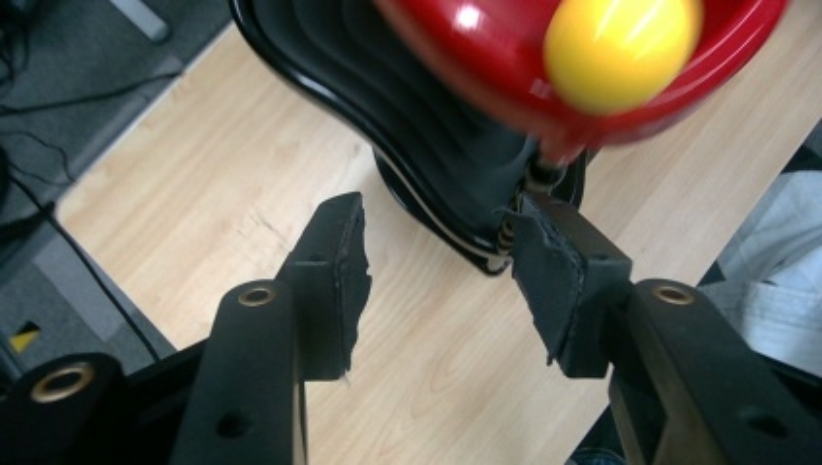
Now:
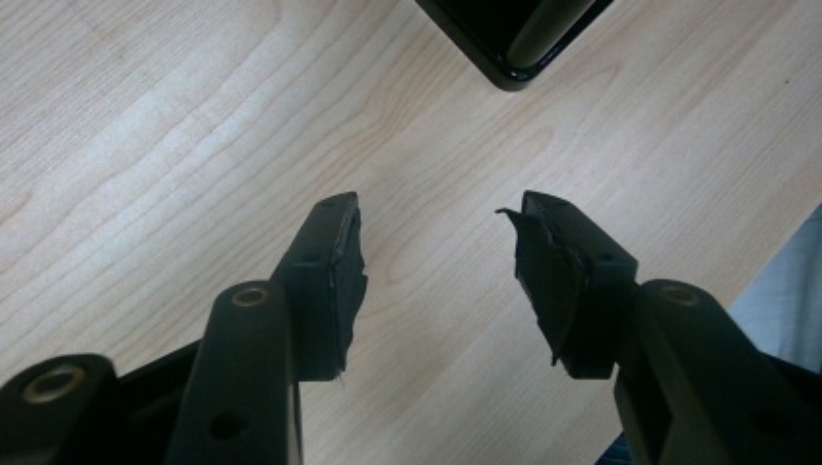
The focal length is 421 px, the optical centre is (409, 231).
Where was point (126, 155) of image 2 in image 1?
hidden
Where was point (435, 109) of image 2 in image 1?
[459, 291]
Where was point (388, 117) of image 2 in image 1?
[439, 297]
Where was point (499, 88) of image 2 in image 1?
[488, 276]
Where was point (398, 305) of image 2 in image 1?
[453, 385]
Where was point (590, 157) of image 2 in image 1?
hidden
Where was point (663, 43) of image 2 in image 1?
hidden
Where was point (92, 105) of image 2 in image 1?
hidden
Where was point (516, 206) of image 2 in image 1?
[504, 332]
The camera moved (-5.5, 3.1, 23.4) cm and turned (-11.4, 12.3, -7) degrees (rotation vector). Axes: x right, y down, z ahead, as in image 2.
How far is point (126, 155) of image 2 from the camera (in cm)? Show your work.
Same point in image 1: hidden, so can't triangulate
Depth by eye ≈ 17.5 cm
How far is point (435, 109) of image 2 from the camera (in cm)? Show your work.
Same point in image 1: (459, 291)
Lens distortion: small
Without the rotation = (459, 291) rotated by (11.4, -12.3, 7) degrees = (366, 207)
Disparity in y = 207 - 109 = 98 px
Pixels from centre = 207 - 231 = -24 px
Depth = (focal length · move down - pixels from centre · move ahead) / disparity = (421 · 3.1 - (-24) · 23.4) / 98 = (1305.1 - (-561.6)) / 98 = 1866.7 / 98 = 19.0 cm
